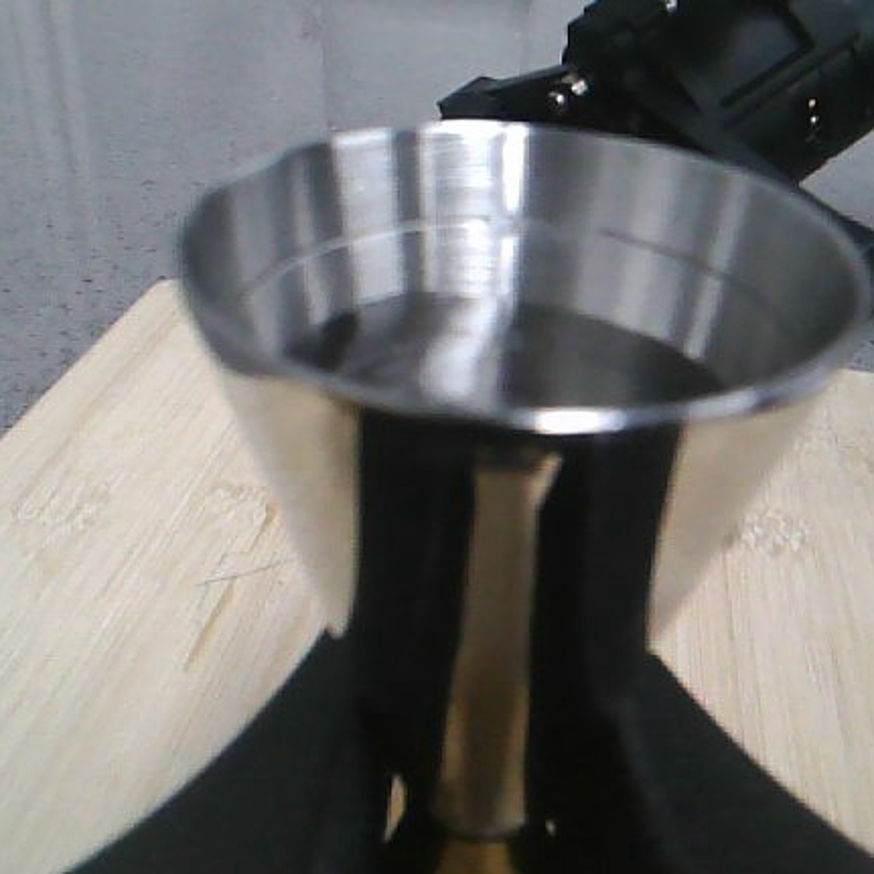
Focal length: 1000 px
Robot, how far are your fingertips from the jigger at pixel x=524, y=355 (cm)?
4.5cm
